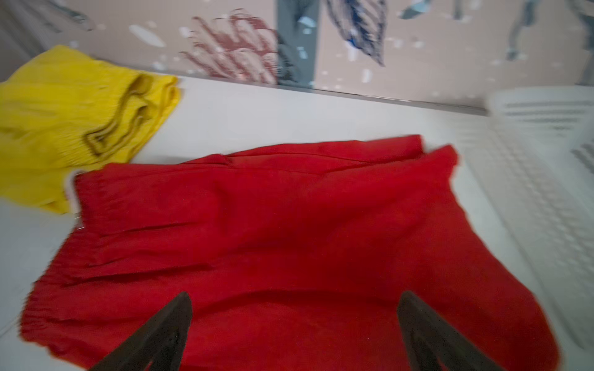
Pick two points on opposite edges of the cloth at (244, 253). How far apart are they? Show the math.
Real size ~ 52.6 cm
Endpoints: (58, 253), (489, 253)
Size in pixels = 489 - 58 = 431 px
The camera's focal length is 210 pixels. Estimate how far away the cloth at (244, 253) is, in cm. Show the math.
Depth = focal length * real size / size in pixels = 210 * 52.6 / 431 = 25.6 cm
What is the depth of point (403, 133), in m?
0.405
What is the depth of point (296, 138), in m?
0.383
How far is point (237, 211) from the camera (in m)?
0.262
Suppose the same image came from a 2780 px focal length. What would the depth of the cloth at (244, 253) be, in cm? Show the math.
Depth = focal length * real size / size in pixels = 2780 * 52.6 / 431 = 339.3 cm
